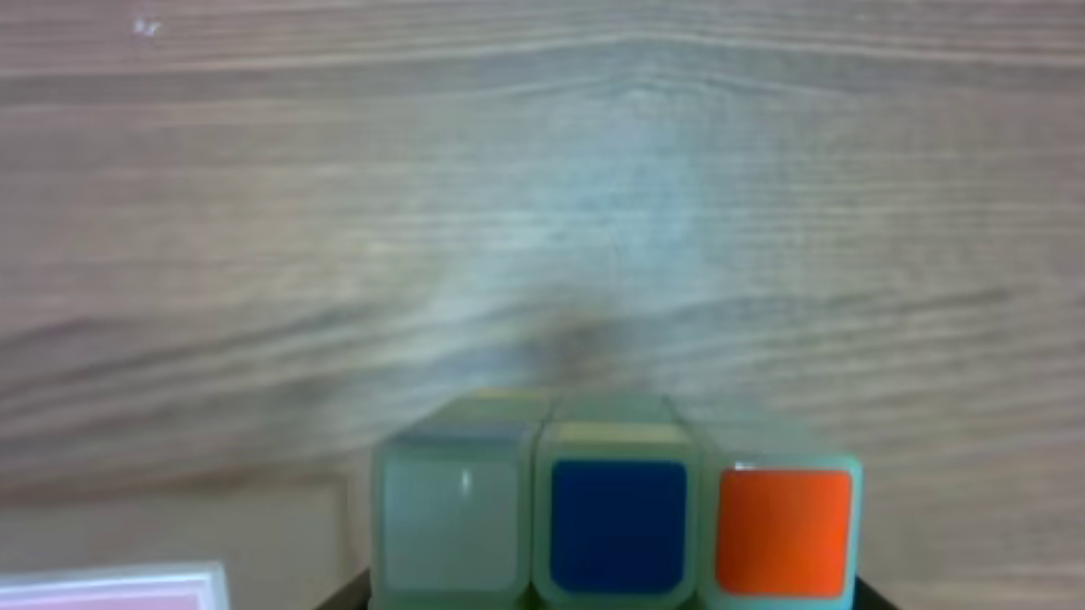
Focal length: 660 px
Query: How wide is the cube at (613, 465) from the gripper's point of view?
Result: 1.7cm
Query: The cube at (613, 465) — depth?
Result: 7.1cm
